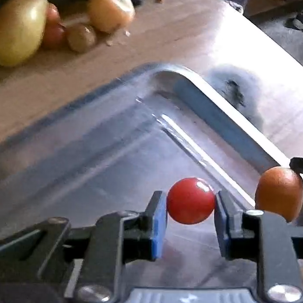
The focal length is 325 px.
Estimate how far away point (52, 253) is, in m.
0.075
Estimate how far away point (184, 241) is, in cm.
21.1
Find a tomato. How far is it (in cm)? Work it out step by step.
Location: (190, 200)
Edges: (191, 177), (191, 224)
Apparent size = 224 - 177 = 47 px
Physical size ≈ 2.3 cm
Distance = focal length × physical size / apparent size = 325 × 2.3 / 47 = 15.9 cm
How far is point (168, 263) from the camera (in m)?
0.200
